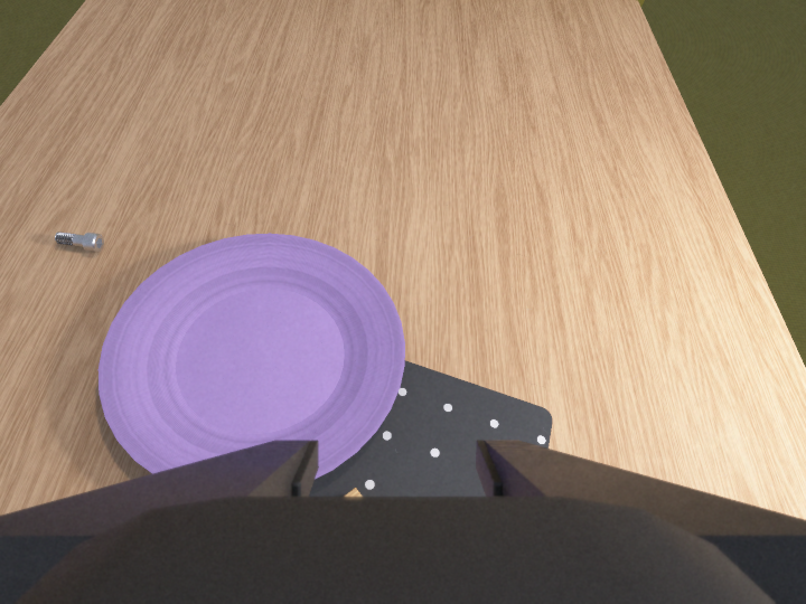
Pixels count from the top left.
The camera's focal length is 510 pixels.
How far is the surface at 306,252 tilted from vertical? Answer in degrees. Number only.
67
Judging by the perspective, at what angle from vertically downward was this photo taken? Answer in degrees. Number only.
35
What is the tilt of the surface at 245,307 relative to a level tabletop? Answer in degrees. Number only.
0
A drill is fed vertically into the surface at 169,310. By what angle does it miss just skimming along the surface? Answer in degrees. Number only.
68
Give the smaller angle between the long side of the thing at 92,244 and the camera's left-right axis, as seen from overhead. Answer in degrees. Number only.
5
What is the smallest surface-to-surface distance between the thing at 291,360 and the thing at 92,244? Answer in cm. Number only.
8
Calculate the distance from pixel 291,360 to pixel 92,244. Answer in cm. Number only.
23
